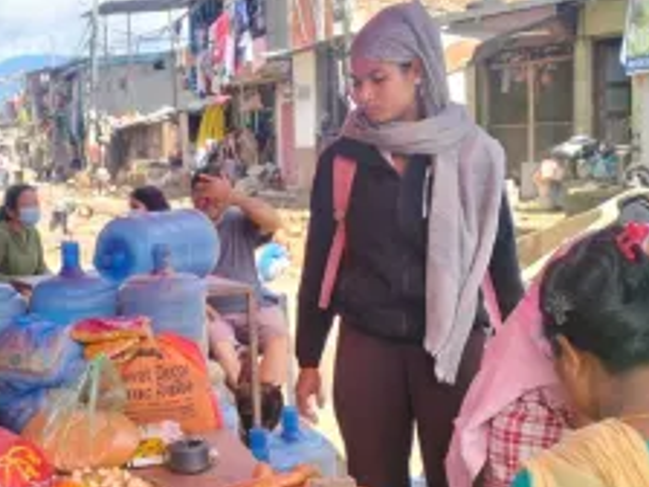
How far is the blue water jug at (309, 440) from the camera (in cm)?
335.5
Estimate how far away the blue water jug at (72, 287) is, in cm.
369.9
